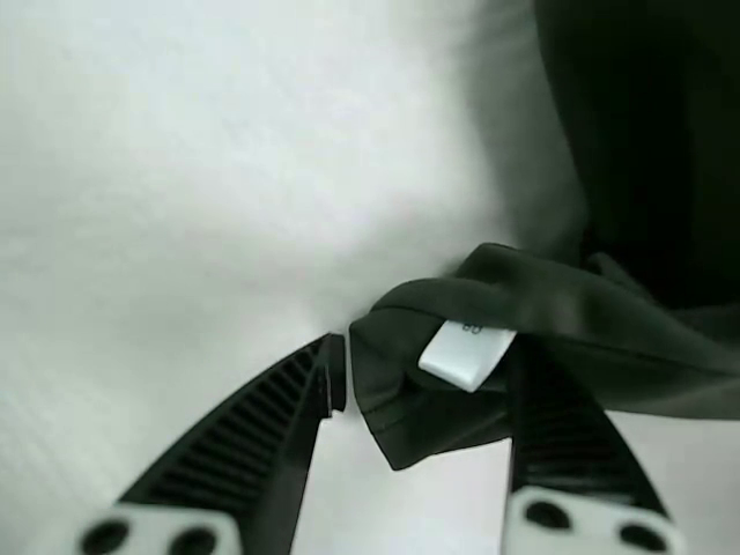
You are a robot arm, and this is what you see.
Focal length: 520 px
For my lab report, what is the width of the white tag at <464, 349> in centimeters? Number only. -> 1.5
